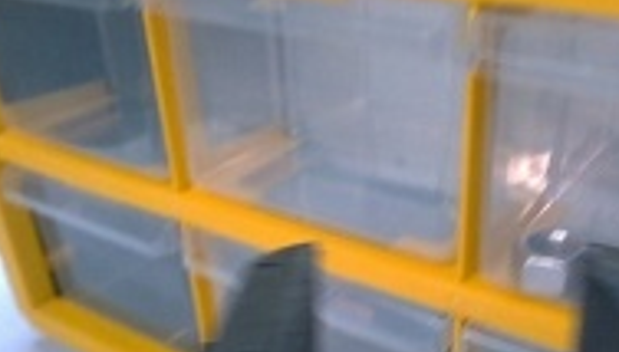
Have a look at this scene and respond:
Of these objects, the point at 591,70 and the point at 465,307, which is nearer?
the point at 591,70

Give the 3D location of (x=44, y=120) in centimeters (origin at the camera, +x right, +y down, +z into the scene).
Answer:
(-11.3, -2.3, 32.8)

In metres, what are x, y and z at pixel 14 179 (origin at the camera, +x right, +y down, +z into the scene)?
(-0.135, 0.003, 0.350)

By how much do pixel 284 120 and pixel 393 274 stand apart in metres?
0.063

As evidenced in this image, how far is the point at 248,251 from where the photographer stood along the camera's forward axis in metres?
0.265

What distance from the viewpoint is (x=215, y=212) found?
0.270 meters

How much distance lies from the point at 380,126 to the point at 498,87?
0.043m

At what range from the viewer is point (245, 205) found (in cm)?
26.7

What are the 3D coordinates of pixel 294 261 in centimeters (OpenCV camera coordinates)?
(-0.2, 1.3, 10.7)

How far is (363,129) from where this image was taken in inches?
8.78

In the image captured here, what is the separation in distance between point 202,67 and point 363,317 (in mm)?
102

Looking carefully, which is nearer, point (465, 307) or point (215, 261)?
point (465, 307)

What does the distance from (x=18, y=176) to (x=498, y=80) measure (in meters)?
0.246

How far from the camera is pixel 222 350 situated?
0.079 metres

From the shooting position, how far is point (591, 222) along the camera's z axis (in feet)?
0.604

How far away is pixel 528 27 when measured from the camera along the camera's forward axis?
0.171 meters

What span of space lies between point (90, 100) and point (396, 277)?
5.97 inches

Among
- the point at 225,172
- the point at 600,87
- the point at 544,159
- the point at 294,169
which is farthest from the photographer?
the point at 225,172

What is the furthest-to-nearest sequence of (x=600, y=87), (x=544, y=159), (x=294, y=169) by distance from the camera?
(x=294, y=169), (x=544, y=159), (x=600, y=87)

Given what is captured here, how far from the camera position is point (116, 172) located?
30.3 cm

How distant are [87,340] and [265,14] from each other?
0.218m

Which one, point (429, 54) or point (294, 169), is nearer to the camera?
point (429, 54)

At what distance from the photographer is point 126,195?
0.985 ft
